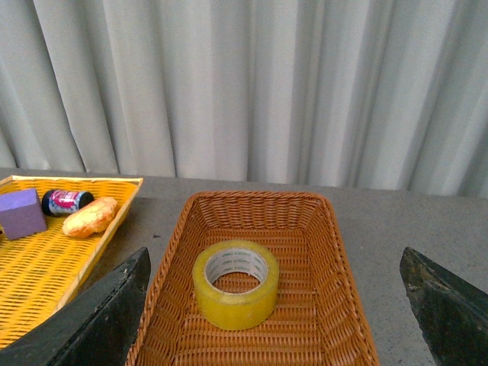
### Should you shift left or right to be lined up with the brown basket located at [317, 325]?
Right, I think.

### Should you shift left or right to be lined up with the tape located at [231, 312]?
Left, I think.

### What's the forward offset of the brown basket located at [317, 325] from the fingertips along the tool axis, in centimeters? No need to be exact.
16 cm ahead.

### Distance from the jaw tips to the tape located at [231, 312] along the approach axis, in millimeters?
152 mm forward.

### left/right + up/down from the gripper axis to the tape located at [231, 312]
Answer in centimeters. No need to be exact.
Move the gripper 2 cm left and 23 cm down.

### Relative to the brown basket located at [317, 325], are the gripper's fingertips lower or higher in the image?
In the image, the gripper's fingertips appear higher than the brown basket located at [317, 325].

